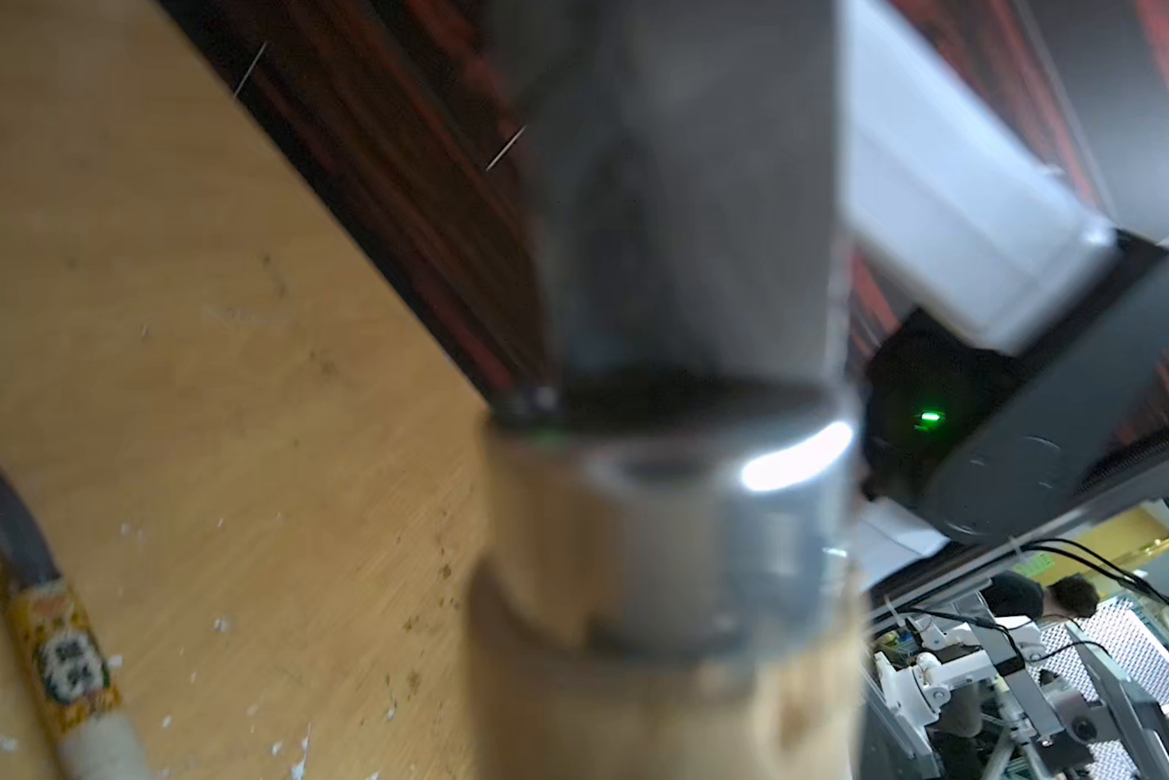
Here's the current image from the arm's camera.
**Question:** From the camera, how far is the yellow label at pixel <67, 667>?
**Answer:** In this image, the depth of the yellow label at pixel <67, 667> is roughly 23.4 cm.

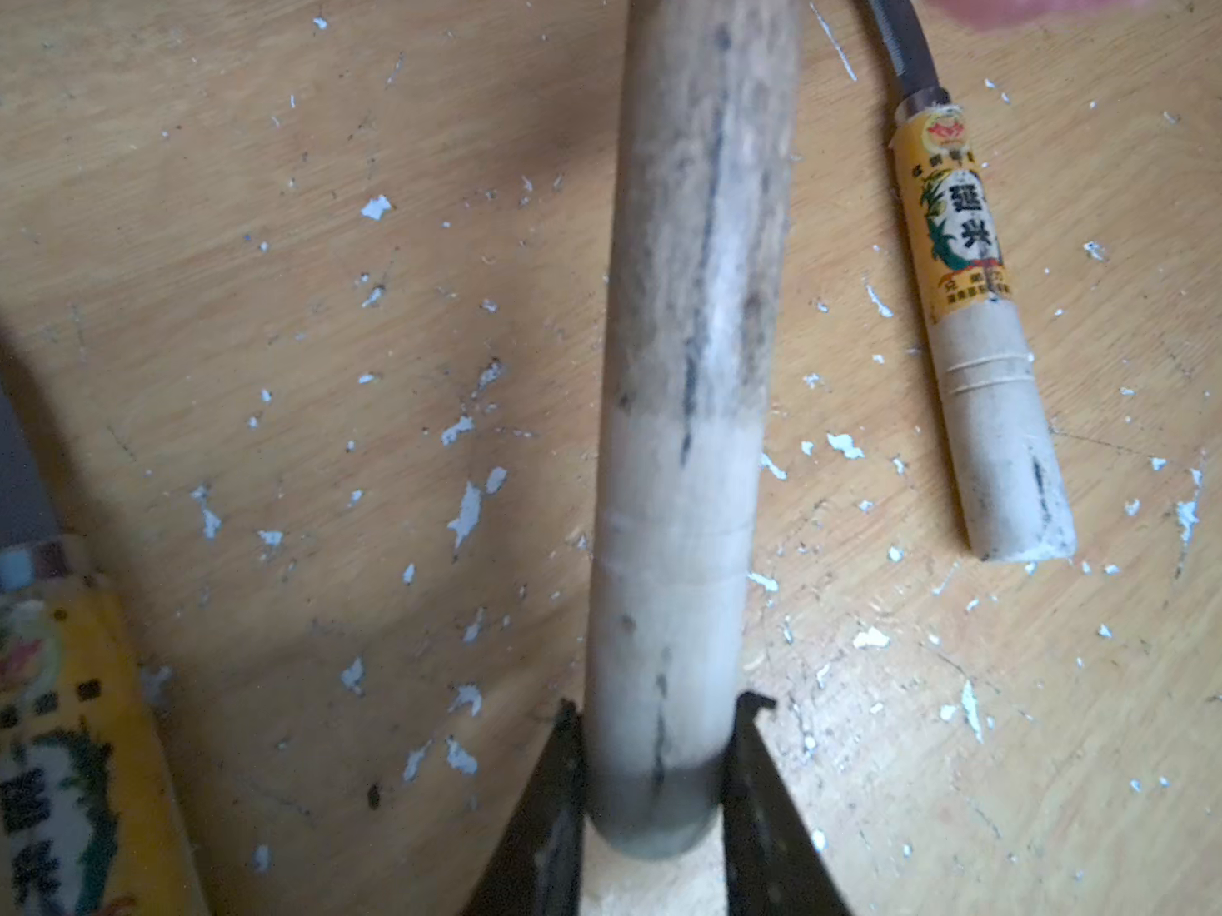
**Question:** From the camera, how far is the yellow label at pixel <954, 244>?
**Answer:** In this image, the depth of the yellow label at pixel <954, 244> is roughly 16.2 cm.

